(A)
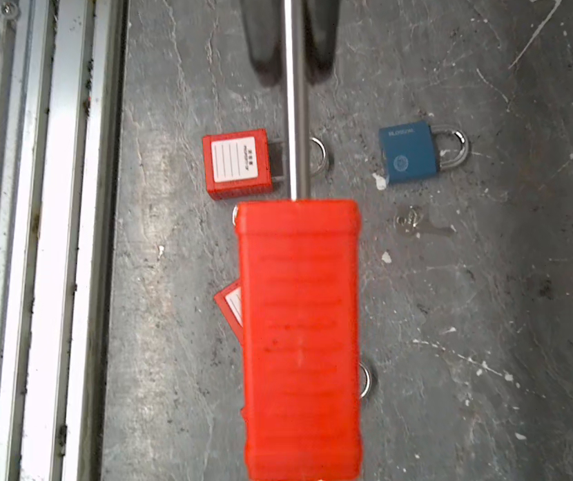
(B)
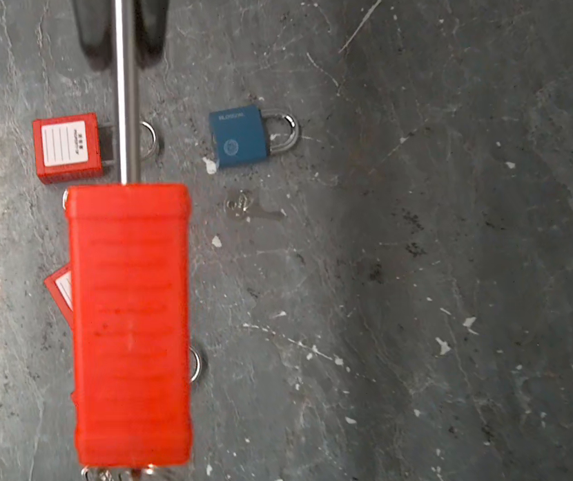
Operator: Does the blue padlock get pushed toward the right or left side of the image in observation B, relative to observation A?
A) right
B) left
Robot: B
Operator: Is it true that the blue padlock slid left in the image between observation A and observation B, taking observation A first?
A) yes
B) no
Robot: A
